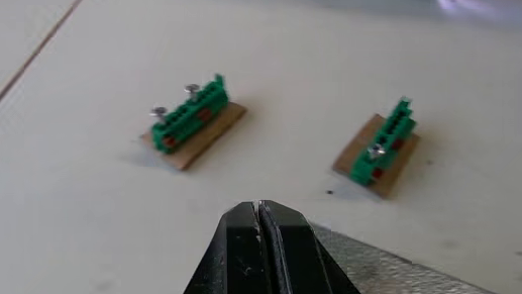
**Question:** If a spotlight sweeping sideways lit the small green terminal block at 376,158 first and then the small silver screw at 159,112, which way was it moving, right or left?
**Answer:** left

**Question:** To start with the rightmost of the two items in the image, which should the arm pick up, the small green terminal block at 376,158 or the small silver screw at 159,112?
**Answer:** the small green terminal block

